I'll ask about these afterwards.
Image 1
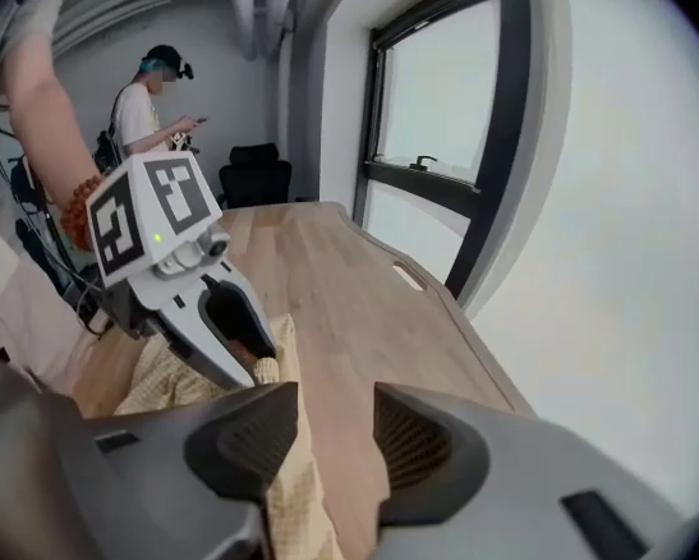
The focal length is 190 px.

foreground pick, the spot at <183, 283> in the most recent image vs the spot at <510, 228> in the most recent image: the spot at <183, 283> in the most recent image
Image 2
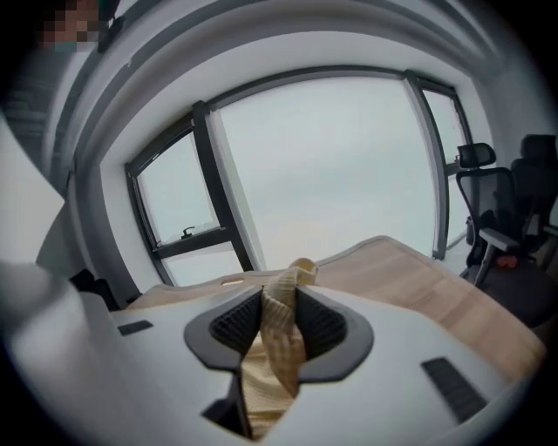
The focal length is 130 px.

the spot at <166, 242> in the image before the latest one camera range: 92 mm
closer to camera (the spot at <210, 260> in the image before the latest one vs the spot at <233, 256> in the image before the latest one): the spot at <210, 260> in the image before the latest one
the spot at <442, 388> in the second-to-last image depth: 223 mm
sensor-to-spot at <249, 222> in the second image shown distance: 864 mm
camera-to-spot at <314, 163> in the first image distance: 1183 mm
